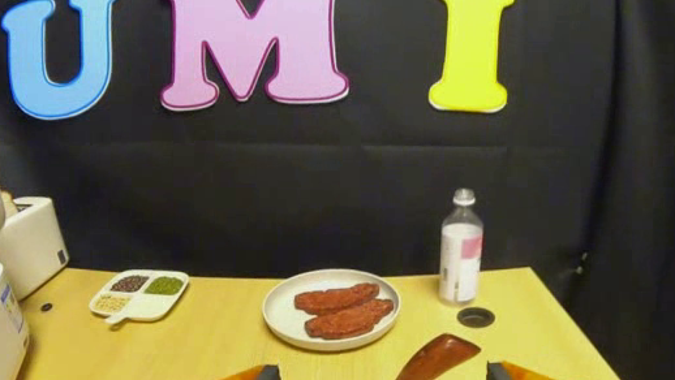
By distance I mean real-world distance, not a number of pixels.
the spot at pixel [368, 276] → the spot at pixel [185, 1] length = 67.6cm
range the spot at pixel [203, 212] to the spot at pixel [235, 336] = 34.9cm
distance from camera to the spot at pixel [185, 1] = 69.6cm
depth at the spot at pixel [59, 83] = 70.4cm
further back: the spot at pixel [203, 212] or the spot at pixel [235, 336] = The spot at pixel [203, 212]
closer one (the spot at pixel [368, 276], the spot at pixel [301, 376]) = The spot at pixel [301, 376]
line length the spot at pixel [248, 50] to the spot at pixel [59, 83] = 42.3cm
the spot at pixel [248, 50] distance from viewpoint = 73.6cm
